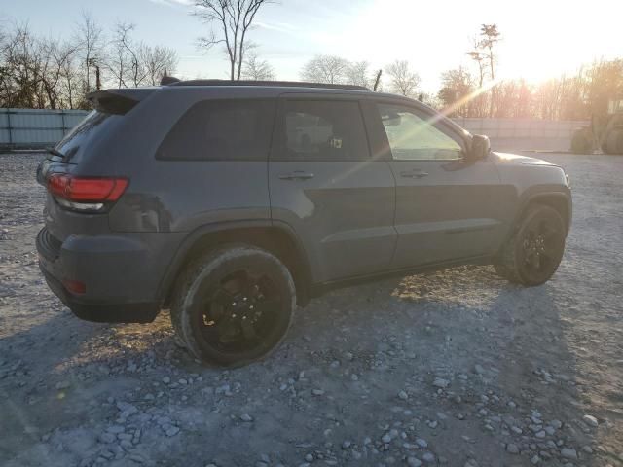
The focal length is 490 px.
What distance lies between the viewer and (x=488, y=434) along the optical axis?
254 centimetres

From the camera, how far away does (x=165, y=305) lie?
3.07 meters

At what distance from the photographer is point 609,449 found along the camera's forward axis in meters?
2.44

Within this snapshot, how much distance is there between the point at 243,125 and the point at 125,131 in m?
0.71

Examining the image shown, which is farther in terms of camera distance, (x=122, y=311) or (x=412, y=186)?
(x=412, y=186)

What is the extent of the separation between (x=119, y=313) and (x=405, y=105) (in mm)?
2544

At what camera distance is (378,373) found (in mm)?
3141

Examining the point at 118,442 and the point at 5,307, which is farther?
the point at 5,307

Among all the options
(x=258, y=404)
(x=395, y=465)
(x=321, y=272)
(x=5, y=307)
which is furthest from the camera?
(x=5, y=307)

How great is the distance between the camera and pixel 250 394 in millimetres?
2898

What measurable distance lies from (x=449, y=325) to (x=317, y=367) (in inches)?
48.1

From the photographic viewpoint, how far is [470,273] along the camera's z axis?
5.08 m

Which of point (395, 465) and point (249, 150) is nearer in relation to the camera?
point (395, 465)

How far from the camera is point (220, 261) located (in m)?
2.95

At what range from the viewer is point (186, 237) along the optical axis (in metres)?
2.83

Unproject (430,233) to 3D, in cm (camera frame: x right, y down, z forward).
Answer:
(92, 0, 382)

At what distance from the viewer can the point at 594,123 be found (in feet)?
81.8

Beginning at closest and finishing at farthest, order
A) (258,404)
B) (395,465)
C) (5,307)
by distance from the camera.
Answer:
(395,465)
(258,404)
(5,307)

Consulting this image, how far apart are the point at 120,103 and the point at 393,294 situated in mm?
2795

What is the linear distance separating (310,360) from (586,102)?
188ft

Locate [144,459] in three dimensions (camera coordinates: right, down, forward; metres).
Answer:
(-0.78, 1.06, 2.30)

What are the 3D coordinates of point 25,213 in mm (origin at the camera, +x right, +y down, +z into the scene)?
(-4416, -308, 7617)

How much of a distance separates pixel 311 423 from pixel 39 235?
2.17 m
